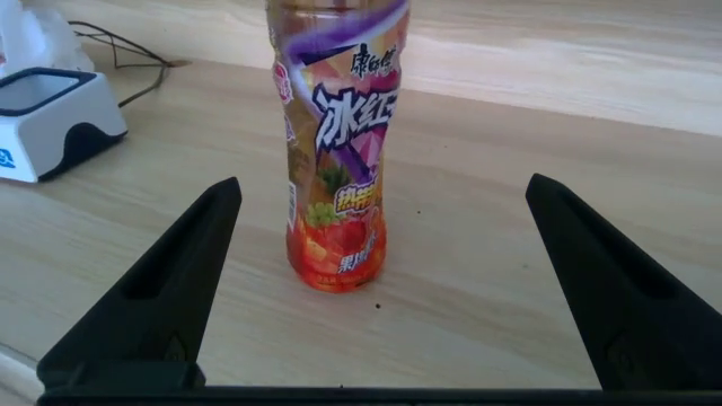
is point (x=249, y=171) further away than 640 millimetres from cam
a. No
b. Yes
a. No
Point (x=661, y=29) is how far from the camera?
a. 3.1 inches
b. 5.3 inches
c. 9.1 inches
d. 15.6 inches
d. 15.6 inches
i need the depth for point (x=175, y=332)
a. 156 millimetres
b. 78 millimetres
b. 78 millimetres
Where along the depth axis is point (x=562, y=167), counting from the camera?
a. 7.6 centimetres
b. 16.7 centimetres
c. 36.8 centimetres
c. 36.8 centimetres
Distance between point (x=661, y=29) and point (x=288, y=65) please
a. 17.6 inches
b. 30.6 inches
a. 17.6 inches
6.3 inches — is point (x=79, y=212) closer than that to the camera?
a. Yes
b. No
b. No
